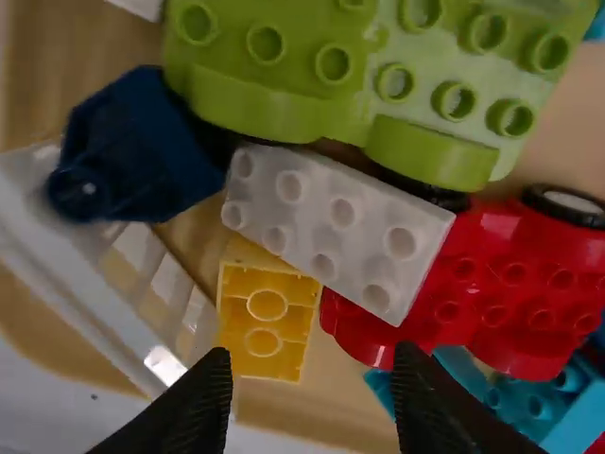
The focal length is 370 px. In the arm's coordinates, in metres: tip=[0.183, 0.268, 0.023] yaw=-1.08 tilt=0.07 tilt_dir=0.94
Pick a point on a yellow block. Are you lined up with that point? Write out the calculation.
Yellow block: pixel (266, 323)
Where the gripper would land: (314, 305)
Offset right in the image ~ -0.017 m
Offset up in the image ~ -0.008 m
Image right, in the arm's axes = (cos(yaw), sin(yaw)) = (cos(-1.08), sin(-1.08)) = (0.471, -0.882)
Image up, in the arm's axes = (-sin(yaw), cos(yaw)) = (0.882, 0.471)
Move = offset right * image right + offset up * image up = -0.017 * (0.471, -0.882) + (-0.008) * (0.882, 0.471) = (-0.015, 0.011) m
Goal = tip + move = (0.183, 0.268) + (-0.015, 0.011) = (0.168, 0.279) m
Distance to move = sqrt((-0.015)**2 + 0.011**2) = 0.019 m
Lined up (within 0.02 m)? 0.019 < 0.02, so yes
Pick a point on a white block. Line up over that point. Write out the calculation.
White block: pixel (331, 222)
Where the gripper would land: (314, 305)
Offset right in the image ~ 0.004 m
Offset up in the image ~ 0.032 m
Image right, in the arm's axes = (cos(yaw), sin(yaw)) = (cos(-1.08), sin(-1.08)) = (0.471, -0.882)
Image up, in the arm's axes = (-sin(yaw), cos(yaw)) = (0.882, 0.471)
Move = offset right * image right + offset up * image up = 0.004 * (0.471, -0.882) + 0.032 * (0.882, 0.471) = (0.030, 0.012) m
Goal = tip + move = (0.183, 0.268) + (0.030, 0.012) = (0.213, 0.280) m
Distance to move = sqrt(0.030**2 + 0.012**2) = 0.032 m
Lined up to begin with (within 0.02 m)? 0.032 >= 0.02, so no
